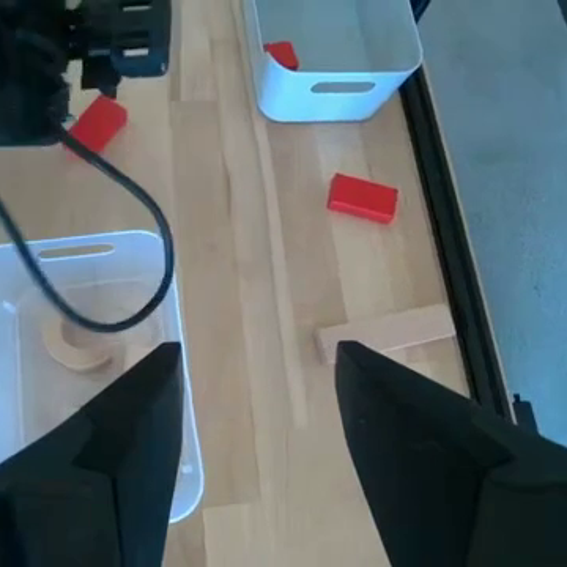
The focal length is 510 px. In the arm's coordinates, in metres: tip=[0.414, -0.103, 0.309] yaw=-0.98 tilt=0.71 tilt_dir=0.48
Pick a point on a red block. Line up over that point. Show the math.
Red block: pixel (366, 199)
Spot straight below the gripper: (190, 439)
Gap right in the image ≈ 0.158 m
Gap up in the image ≈ 0.213 m
Image right, in the arm's axes = (cos(yaw), sin(yaw)) = (cos(-0.98), sin(-0.98)) = (0.557, -0.830)
Image up, in the arm's axes = (-sin(yaw), cos(yaw)) = (0.830, 0.557)
Move = gap right · image right + gap up · image up = 0.158 · (0.557, -0.830) + 0.213 · (0.830, 0.557) = (0.265, -0.012) m
Goal = tip + move = (0.414, -0.103) + (0.265, -0.012) = (0.679, -0.115) m
Distance to move = √(0.265² + (-0.012)²) = 0.265 m
Already lined up (within 0.02 m)? 0.265 ≥ 0.02, so no
